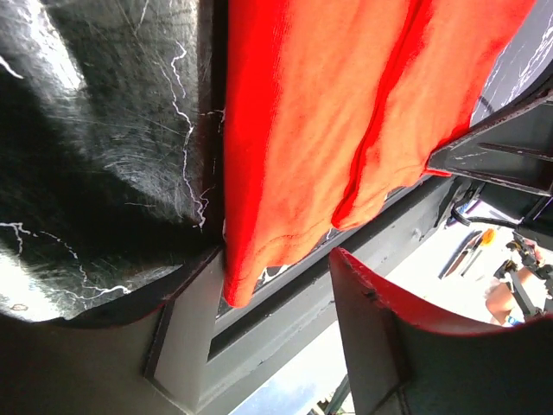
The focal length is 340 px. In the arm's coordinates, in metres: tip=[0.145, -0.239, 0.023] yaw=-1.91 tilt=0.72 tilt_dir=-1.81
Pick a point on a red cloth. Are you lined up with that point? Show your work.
Red cloth: at (346, 91)
Where the gripper would land if it went straight down: (263, 244)
Gap right in the image ≈ 0.049 m
Gap up in the image ≈ 0.057 m
Image right, in the arm's axes = (cos(yaw), sin(yaw)) = (cos(-1.91), sin(-1.91)) = (-0.333, -0.943)
Image up, in the arm's axes = (-sin(yaw), cos(yaw)) = (0.943, -0.333)
Move = gap right * image right + gap up * image up = 0.049 * (-0.333, -0.943) + 0.057 * (0.943, -0.333) = (0.037, -0.065) m
Target = tip + move = (0.145, -0.239) + (0.037, -0.065) = (0.182, -0.304) m
Distance to move = sqrt(0.037^2 + (-0.065)^2) = 0.075 m
Lined up (within 0.02 m)? 0.075 >= 0.02, so no
